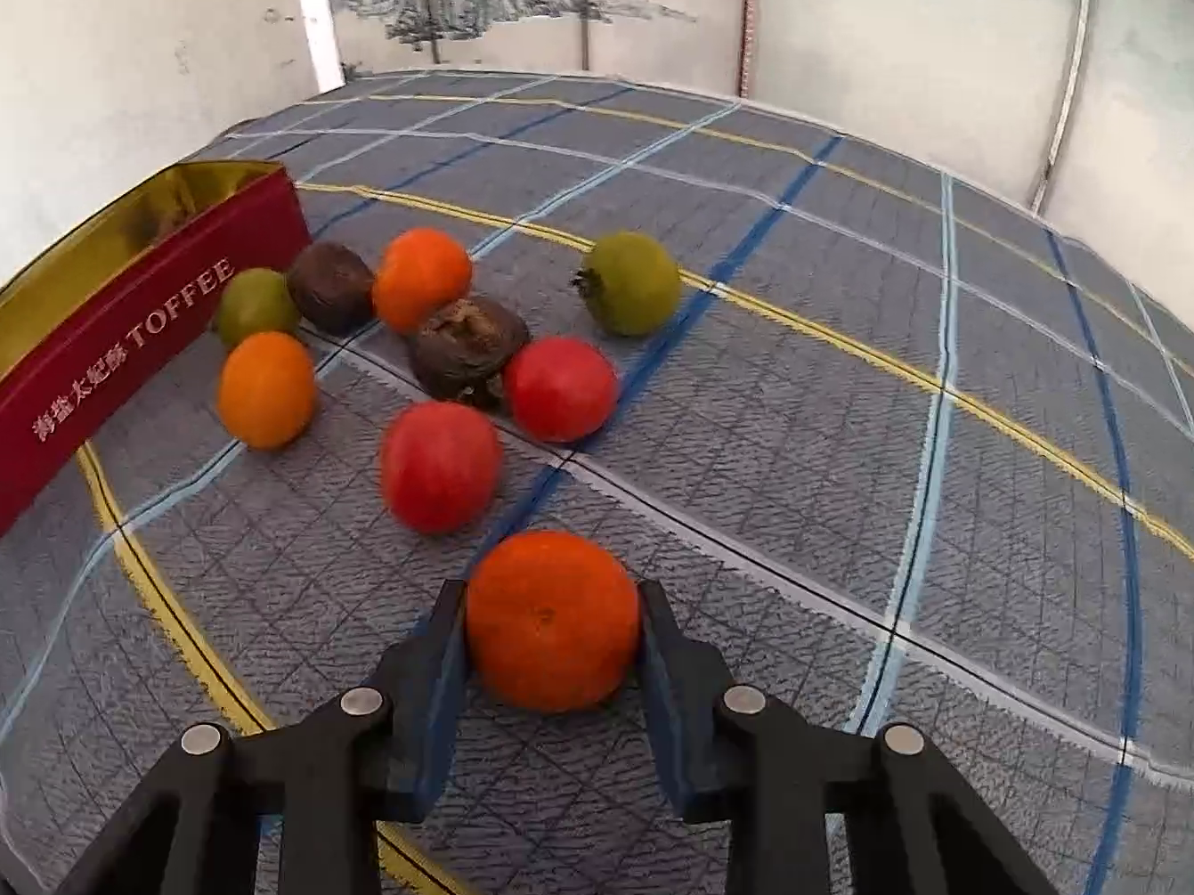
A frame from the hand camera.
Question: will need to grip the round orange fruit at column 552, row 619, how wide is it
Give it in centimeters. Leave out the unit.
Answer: 3.4

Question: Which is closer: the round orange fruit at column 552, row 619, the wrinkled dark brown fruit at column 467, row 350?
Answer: round orange fruit

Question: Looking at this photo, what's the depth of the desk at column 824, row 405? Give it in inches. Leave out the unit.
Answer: 6.6

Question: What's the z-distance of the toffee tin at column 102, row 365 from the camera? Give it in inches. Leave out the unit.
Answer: 6.9

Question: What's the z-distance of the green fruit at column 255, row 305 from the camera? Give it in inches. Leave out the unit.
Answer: 7.1

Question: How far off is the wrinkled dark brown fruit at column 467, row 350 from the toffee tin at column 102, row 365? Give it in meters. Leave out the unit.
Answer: 0.170

